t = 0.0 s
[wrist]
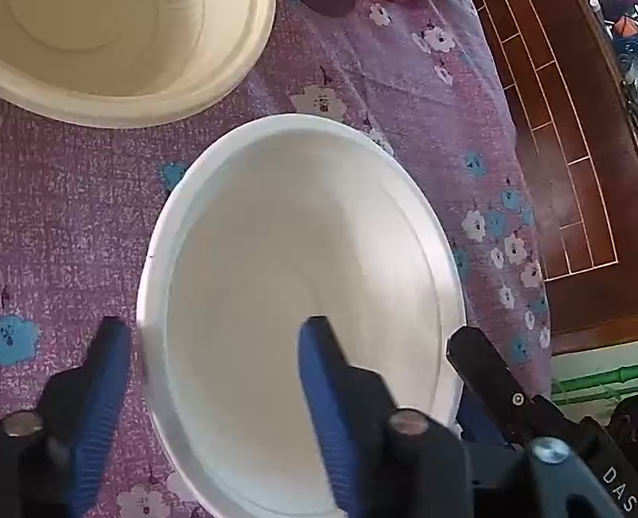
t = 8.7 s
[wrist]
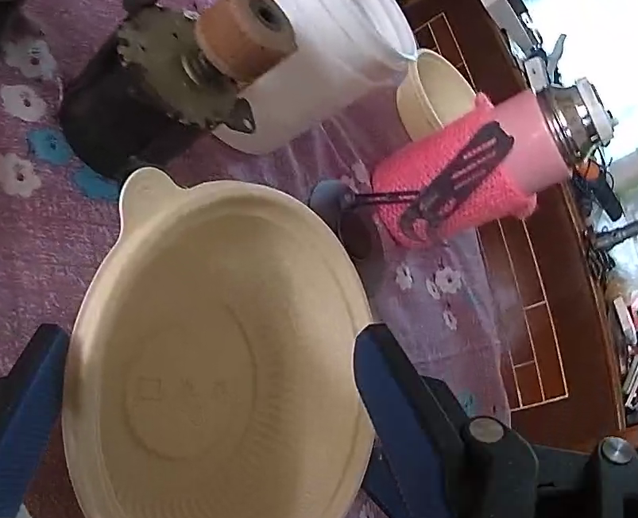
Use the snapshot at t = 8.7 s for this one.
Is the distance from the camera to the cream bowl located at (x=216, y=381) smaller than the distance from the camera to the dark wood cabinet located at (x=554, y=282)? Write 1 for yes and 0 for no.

1

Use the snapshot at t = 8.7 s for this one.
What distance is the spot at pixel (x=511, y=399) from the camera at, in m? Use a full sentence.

The distance between the camera and the spot at pixel (x=511, y=399) comes out to 0.973 metres.

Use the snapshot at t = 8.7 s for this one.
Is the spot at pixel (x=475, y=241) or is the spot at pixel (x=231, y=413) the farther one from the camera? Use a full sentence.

Of the spot at pixel (x=475, y=241) and the spot at pixel (x=231, y=413), the more distant from the viewpoint is the spot at pixel (x=475, y=241).

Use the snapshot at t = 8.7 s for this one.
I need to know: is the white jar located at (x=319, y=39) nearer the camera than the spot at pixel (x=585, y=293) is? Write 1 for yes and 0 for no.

1

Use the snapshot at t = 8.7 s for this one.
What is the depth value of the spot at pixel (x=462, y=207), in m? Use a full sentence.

From where the picture was taken, the spot at pixel (x=462, y=207) is about 0.338 metres away.

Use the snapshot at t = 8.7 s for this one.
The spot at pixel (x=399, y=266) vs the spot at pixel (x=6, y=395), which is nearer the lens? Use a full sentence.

Of the spot at pixel (x=399, y=266) and the spot at pixel (x=6, y=395), nearest the camera position is the spot at pixel (x=6, y=395).

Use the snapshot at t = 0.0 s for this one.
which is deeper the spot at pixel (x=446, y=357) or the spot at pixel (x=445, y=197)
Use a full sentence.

Of the pair the spot at pixel (x=446, y=357) and the spot at pixel (x=445, y=197), the one farther out is the spot at pixel (x=445, y=197).

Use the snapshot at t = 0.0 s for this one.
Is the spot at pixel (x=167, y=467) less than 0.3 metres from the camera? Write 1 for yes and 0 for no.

1

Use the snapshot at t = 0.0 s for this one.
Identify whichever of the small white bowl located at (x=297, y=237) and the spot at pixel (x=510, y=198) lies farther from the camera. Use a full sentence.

Between the small white bowl located at (x=297, y=237) and the spot at pixel (x=510, y=198), the greater distance from the camera belongs to the spot at pixel (x=510, y=198).

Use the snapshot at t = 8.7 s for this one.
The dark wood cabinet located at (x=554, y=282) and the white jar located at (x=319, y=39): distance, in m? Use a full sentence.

The real-world distance between the dark wood cabinet located at (x=554, y=282) and the white jar located at (x=319, y=39) is approximately 0.890 metres.

